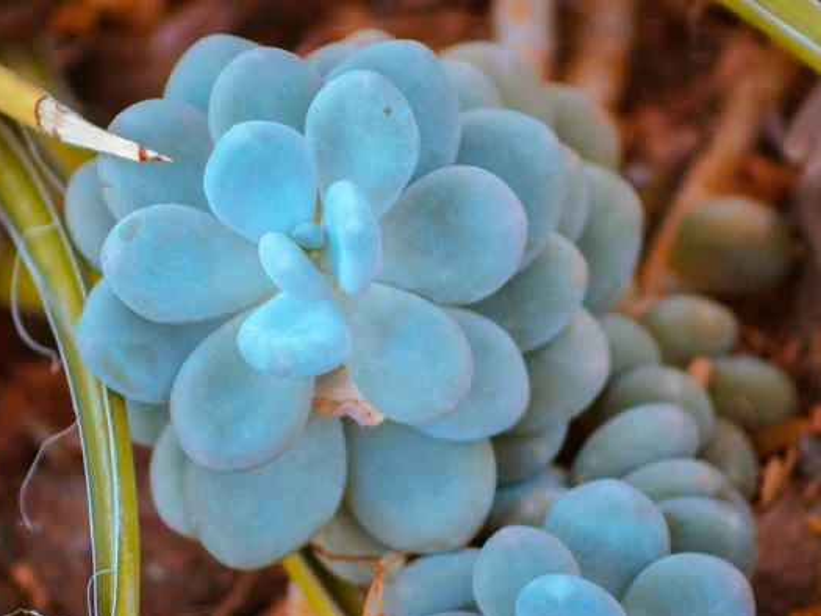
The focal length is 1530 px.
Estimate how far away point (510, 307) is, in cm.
22.3
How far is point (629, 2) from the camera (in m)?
0.318
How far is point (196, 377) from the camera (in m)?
0.204
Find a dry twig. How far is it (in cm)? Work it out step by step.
Position in the image: (720, 155)
Edges: (645, 296), (782, 55)
Size in pixels = √((782 - 645)² + (296 - 55)²) = 277 px
True size ≈ 5.5 cm
Distance from the camera = focal length · true size / size in pixels = 1530 · 5.5 / 277 = 30.4 cm
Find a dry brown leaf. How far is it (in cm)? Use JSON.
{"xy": [779, 435], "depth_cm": 25.8}
